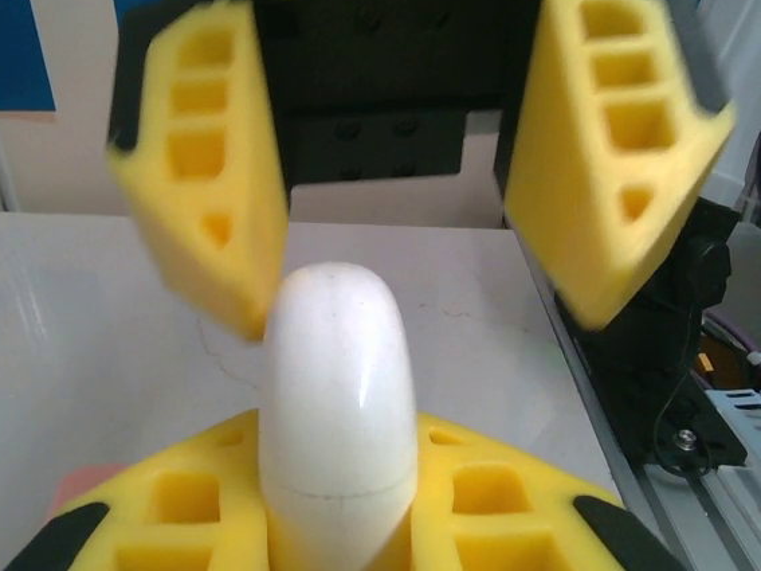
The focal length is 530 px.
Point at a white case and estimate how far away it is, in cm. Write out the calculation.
Pixel: (334, 383)
Endpoints: (259, 416), (416, 416)
Span in the image = 416 - 259 = 157 px
Real span ~ 1.9 cm
Distance = focal length * real span / span in the image = 530 * 1.9 / 157 = 6.4 cm
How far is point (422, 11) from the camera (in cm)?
12.2
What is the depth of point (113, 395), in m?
0.389
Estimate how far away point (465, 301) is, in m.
0.494
